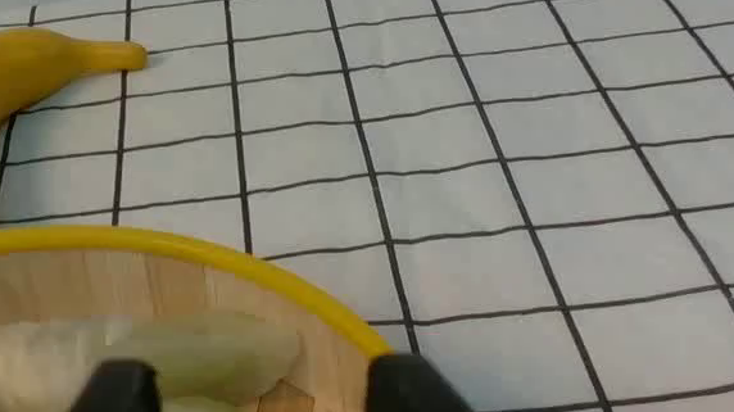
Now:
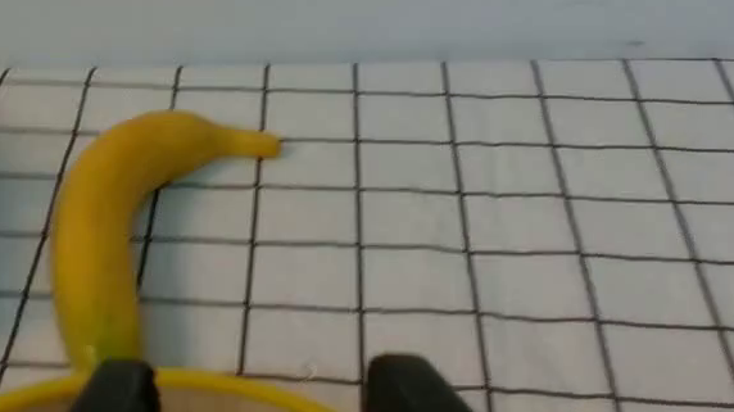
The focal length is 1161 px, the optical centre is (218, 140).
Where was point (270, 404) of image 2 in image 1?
[122, 250]
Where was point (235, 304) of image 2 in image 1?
[103, 210]
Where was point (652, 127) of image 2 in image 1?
out of view
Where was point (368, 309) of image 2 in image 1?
[252, 191]
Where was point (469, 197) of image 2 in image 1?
[354, 72]
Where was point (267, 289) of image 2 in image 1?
[138, 190]
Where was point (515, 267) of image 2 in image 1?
[409, 127]
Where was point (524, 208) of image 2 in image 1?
[414, 73]
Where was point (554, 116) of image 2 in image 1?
out of view
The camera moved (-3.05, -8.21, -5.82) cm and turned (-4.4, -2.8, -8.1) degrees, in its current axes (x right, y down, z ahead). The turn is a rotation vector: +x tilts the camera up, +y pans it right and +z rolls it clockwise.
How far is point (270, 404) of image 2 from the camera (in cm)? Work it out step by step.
In image 1: (122, 250)
Lens distortion: small
Corrected for the turn = (122, 250) rotated by (4.4, 2.8, 8.1) degrees = (171, 150)
Shift in y = 150 - 404 = -254 px
Pixels from centre = 150 - 140 = 10 px
Depth = (focal length * move down - pixels from centre * move ahead) / shift = (1161 * (-8.21) - 10 * (-5.82)) / (-254) = (-9531.81 - (-58.2)) / (-254) = -9473.61 / (-254) = 37.3 cm
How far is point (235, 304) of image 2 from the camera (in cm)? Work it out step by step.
In image 1: (103, 210)
Lens distortion: small
Corrected for the turn = (103, 210) rotated by (4.4, 2.8, 8.1) degrees = (158, 108)
Shift in y = 108 - 304 = -196 px
Pixels from centre = 108 - 140 = -32 px
Depth = (focal length * move down - pixels from centre * move ahead) / shift = (1161 * (-8.21) - (-32) * (-5.82)) / (-196) = (-9531.81 - 186.24) / (-196) = -9718.05 / (-196) = 49.6 cm
